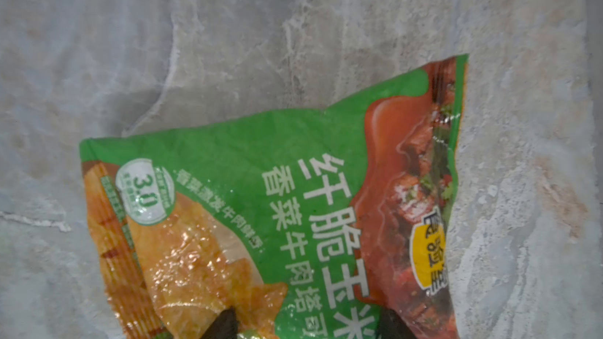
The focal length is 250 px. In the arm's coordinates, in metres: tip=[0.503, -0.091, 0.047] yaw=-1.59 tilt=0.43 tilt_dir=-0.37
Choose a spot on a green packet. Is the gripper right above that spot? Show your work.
Green packet: at (279, 214)
Spot straight below the gripper: (303, 324)
Offset right in the picture ~ -0.010 m
Offset up in the picture ~ 0.042 m
Picture right, in the arm's axes = (cos(yaw), sin(yaw)) = (cos(-1.59), sin(-1.59)) = (-0.019, -1.000)
Picture up, in the arm's axes = (-sin(yaw), cos(yaw)) = (1.000, -0.019)
Move = offset right * picture right + offset up * picture up = -0.010 * (-0.019, -1.000) + 0.042 * (1.000, -0.019) = (0.042, 0.009) m
Target = tip + move = (0.503, -0.091) + (0.042, 0.009) = (0.545, -0.082) m
Distance to move = sqrt(0.042**2 + 0.009**2) = 0.043 m
Lined up (within 0.02 m)? 0.043 >= 0.02, so no
